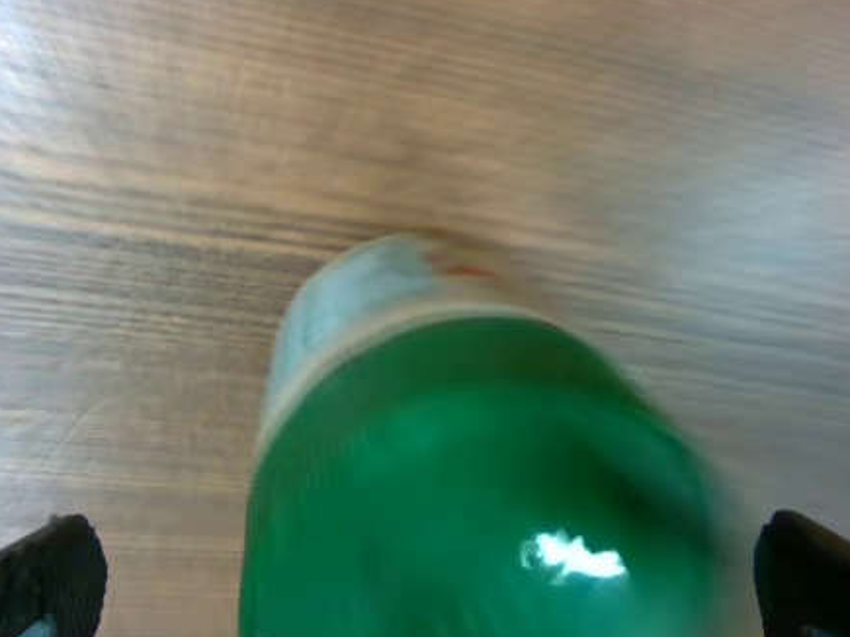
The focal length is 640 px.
**Question:** my fingertips and the green-topped container at pixel (x=471, y=491), less than 4.6 centimeters apart?
**Answer:** yes

